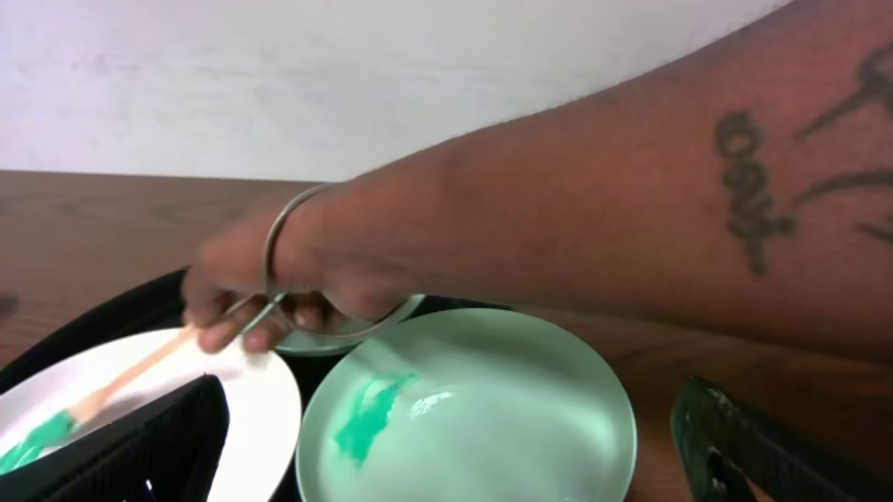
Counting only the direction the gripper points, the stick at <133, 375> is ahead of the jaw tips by 16.0 cm.
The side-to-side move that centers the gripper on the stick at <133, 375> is 20.4 cm left.
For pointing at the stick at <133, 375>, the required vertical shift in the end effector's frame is down.
